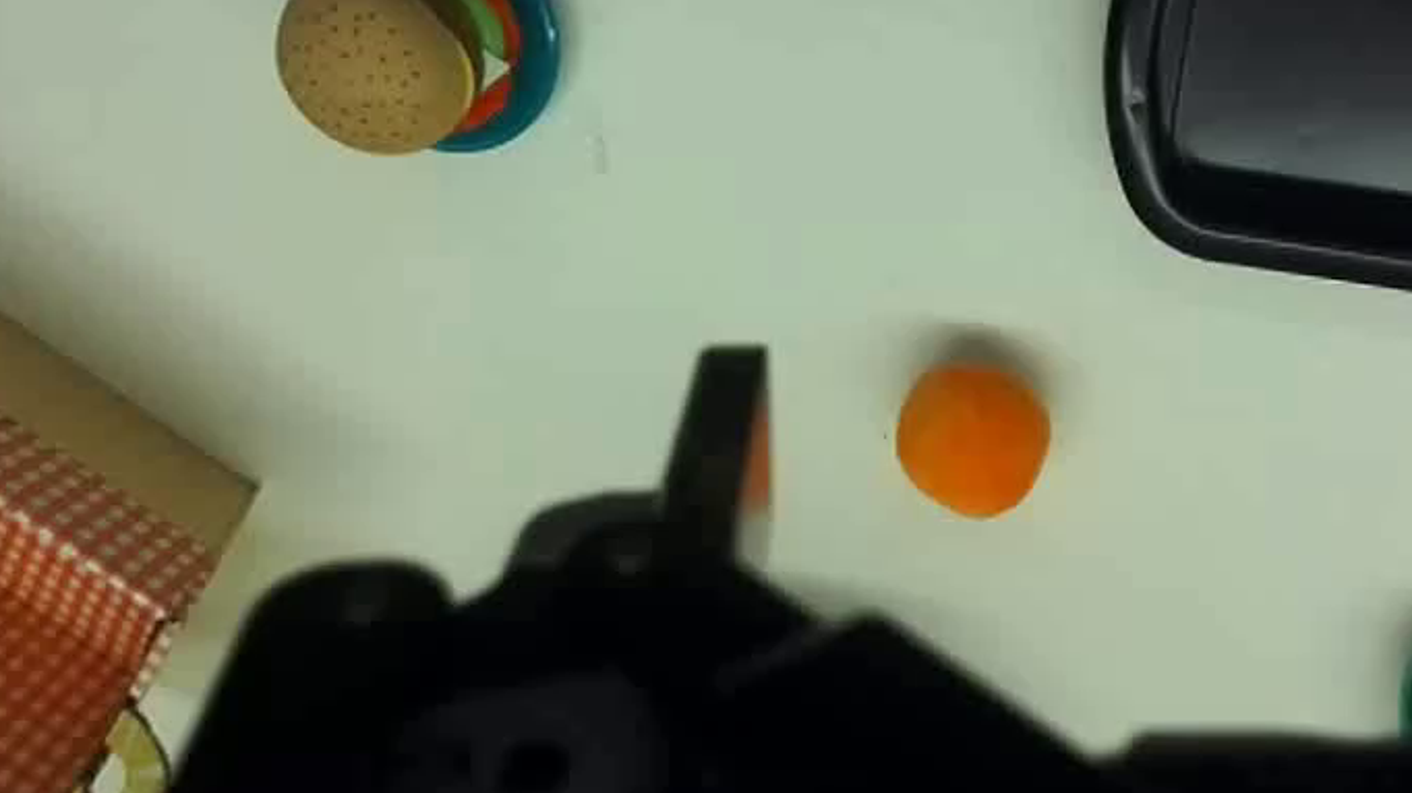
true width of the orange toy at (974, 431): 0.05 meters
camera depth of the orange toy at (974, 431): 0.54 meters
